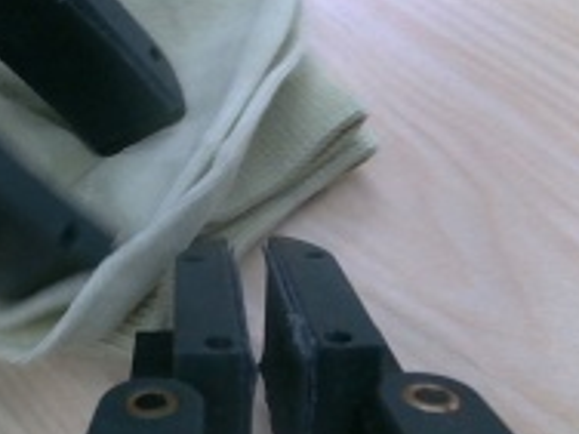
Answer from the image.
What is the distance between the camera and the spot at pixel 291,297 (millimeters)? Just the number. 79
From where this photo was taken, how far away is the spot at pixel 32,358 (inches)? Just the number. 4.2
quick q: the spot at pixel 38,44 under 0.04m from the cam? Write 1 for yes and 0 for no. 0
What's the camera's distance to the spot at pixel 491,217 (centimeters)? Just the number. 14.4
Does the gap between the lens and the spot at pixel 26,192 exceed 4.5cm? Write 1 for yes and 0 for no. 1
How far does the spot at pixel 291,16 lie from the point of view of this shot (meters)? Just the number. 0.122
